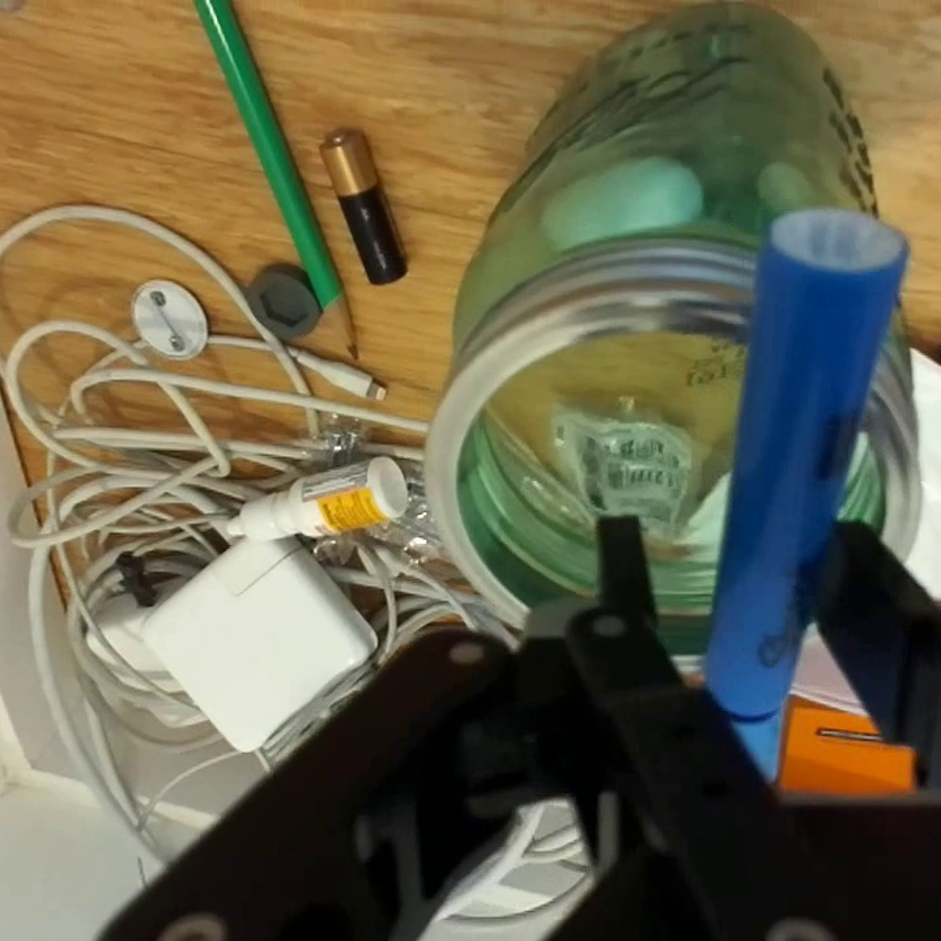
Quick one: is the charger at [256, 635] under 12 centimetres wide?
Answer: yes
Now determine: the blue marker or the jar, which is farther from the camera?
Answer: the jar
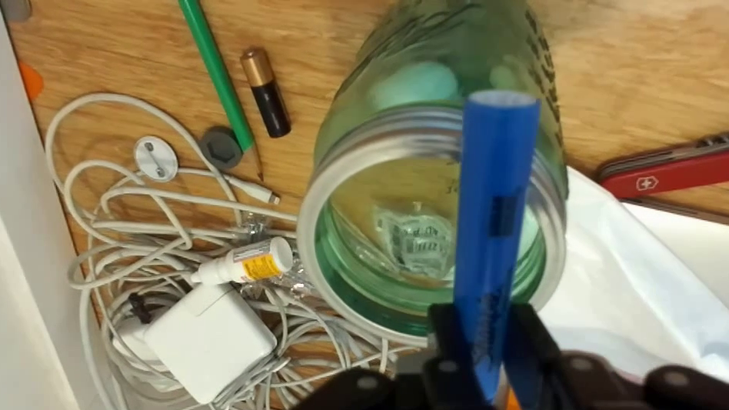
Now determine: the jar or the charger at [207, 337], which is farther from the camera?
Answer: the charger
